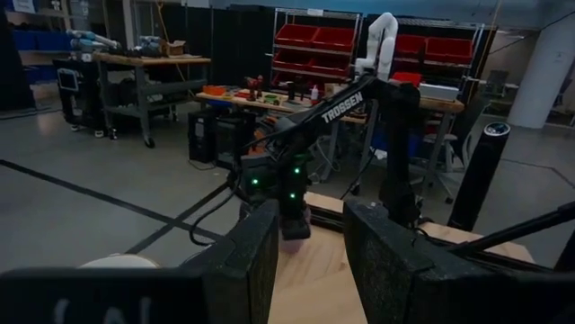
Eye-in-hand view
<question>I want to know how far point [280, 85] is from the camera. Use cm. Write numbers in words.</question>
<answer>Three hundred ninety-one centimetres</answer>
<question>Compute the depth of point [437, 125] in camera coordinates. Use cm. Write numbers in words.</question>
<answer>Three hundred three centimetres</answer>
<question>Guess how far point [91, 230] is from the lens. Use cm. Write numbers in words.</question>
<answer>Two hundred fifteen centimetres</answer>
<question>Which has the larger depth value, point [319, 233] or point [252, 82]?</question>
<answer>Point [252, 82]</answer>
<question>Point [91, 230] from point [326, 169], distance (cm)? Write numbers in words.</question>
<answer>Two hundred thirty centimetres</answer>
